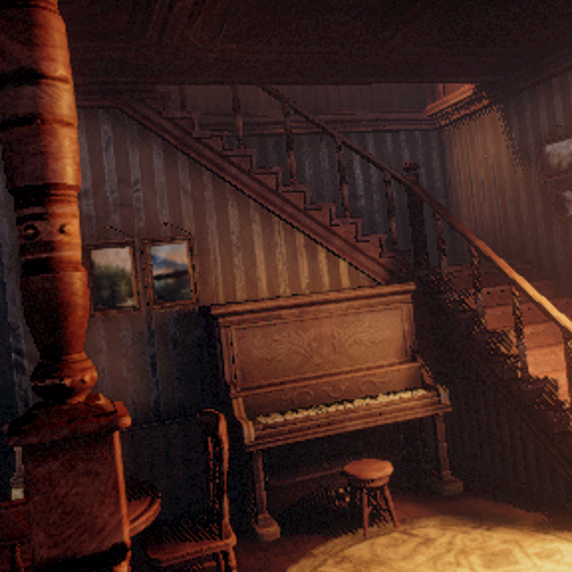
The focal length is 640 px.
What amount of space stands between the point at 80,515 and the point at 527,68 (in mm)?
6334

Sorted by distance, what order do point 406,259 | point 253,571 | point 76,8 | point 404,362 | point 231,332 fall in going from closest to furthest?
point 76,8 < point 253,571 < point 231,332 < point 404,362 < point 406,259

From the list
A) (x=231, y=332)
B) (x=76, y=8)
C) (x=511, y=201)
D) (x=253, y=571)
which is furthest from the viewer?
(x=511, y=201)

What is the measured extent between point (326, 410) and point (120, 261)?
226 cm

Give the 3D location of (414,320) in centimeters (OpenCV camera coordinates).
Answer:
(122, 32, 612)

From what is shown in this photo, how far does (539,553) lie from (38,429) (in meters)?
3.65

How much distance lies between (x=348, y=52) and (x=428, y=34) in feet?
2.27

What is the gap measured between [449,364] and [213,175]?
304 cm

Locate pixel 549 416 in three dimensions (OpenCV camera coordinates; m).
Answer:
(2.08, 1.02, 5.10)

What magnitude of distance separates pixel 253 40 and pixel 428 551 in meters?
4.06

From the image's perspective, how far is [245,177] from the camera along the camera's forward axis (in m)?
6.12

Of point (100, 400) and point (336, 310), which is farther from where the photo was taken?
point (336, 310)

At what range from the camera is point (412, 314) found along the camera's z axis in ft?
20.0

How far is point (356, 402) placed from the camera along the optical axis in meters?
5.57

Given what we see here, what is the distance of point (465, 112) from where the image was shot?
7667 mm

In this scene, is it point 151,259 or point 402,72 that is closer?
point 151,259

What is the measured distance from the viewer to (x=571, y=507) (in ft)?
16.6

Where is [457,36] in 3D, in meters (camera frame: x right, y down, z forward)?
(1.49, -2.18, 5.46)

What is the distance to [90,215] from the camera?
5.70 metres

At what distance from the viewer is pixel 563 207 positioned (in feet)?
21.3

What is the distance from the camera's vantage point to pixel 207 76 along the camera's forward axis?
18.9 ft

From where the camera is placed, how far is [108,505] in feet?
6.84

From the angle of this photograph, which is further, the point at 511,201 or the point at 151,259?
the point at 511,201
